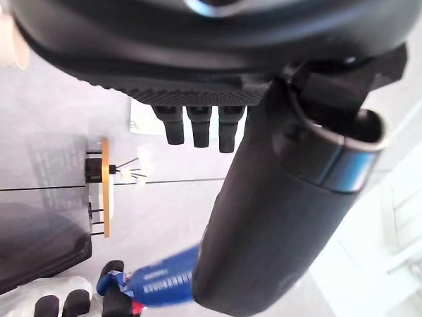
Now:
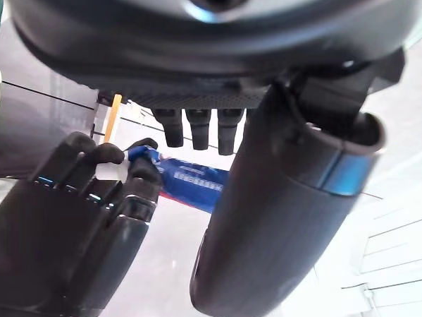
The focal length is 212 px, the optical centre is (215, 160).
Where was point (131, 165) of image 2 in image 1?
moved
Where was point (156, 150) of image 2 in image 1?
moved
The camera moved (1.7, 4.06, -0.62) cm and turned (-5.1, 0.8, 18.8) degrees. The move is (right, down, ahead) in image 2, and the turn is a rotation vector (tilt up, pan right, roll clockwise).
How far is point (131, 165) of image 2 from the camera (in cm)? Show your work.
Match in image 1: it moved, so can't triangulate
Estimated depth ~ 5.3 cm
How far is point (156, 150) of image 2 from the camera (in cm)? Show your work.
Match in image 1: it moved, so can't triangulate
Estimated depth ~ 5.7 cm
